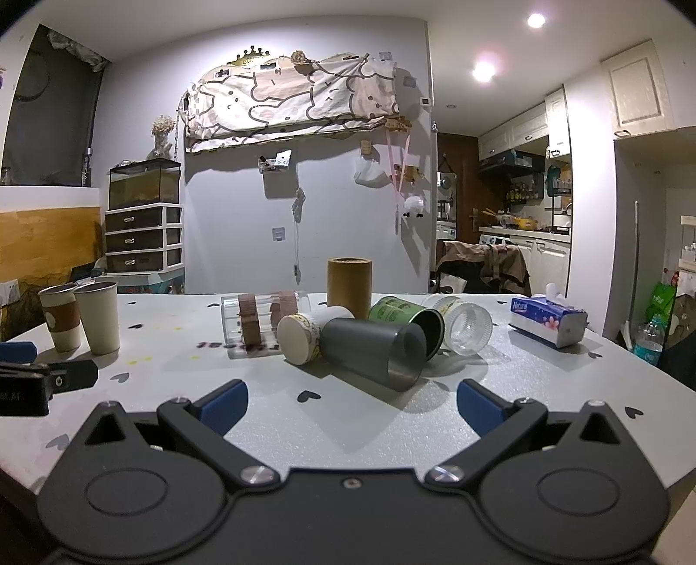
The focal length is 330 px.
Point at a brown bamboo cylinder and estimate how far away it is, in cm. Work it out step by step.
Position in the image: (350, 287)
Endpoints: (327, 288), (371, 289)
Apparent size = √((371 − 327)² + (289 − 288)²) = 44 px
Actual size ≈ 7.0 cm
Depth = focal length × actual size ÷ apparent size = 330 × 7.0 ÷ 44 = 52.5 cm
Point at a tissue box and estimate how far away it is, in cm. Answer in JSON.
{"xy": [548, 320], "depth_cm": 45.5}
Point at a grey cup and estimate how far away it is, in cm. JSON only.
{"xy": [374, 352], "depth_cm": 34.2}
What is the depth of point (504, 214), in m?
3.100
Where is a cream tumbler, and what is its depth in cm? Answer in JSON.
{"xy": [100, 317], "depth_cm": 38.9}
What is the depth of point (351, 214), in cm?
137.6
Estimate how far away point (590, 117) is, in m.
1.336
